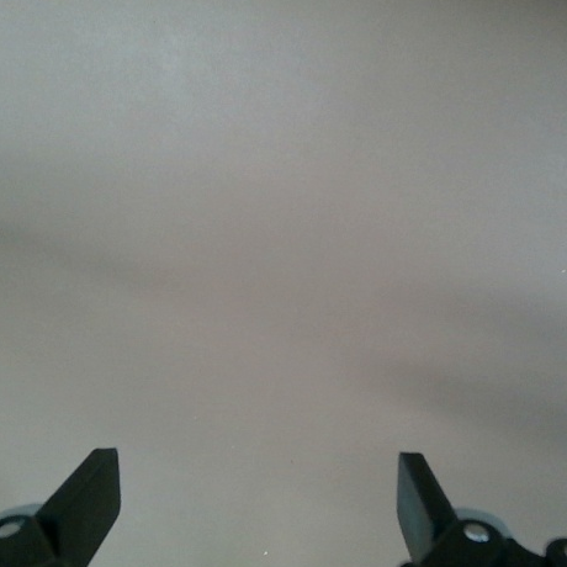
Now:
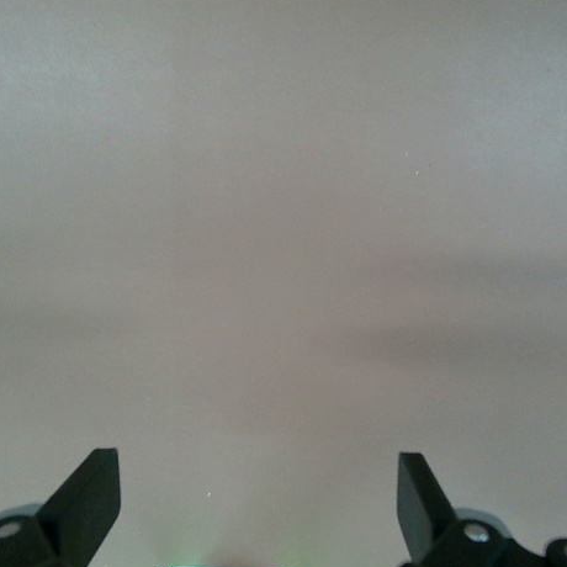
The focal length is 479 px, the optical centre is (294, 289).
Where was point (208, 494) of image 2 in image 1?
[268, 552]
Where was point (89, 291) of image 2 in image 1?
[206, 330]
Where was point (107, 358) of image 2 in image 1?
[206, 397]
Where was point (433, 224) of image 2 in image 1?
out of view
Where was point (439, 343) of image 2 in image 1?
[549, 468]
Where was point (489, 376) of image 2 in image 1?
out of view
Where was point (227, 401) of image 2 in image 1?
[311, 468]
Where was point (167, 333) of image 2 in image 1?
[270, 388]
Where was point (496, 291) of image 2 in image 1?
out of view
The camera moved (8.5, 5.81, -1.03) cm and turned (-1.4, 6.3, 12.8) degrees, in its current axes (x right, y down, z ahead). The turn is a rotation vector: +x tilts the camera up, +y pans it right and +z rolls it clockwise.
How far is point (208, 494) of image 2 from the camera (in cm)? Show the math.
Match in image 1: (268, 552)
Lens distortion: small
Corrected for the turn = (268, 552) rotated by (1.4, -6.3, -12.8) degrees = (273, 543)
Parallax in x = 273 - 208 = 65 px
Pixels from centre = 273 - 294 = -21 px
Depth = (focal length × move right - pixels from centre × move ahead) / parallax = (479 × 8.5 - (-21) × (-1.03)) / 65 = (4071.5 - 21.63) / 65 = 4049.87 / 65 = 62.3 cm
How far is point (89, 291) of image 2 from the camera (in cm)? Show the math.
Match in image 1: (206, 330)
Lens distortion: small
Corrected for the turn = (206, 330) rotated by (1.4, -6.3, -12.8) degrees = (161, 344)
Parallax in x = 161 - 89 = 72 px
Pixels from centre = 161 - 294 = -133 px
Depth = (focal length × move right - pixels from centre × move ahead) / parallax = (479 × 8.5 - (-133) × (-1.03)) / 72 = (4071.5 - 136.99) / 72 = 3934.51 / 72 = 54.6 cm
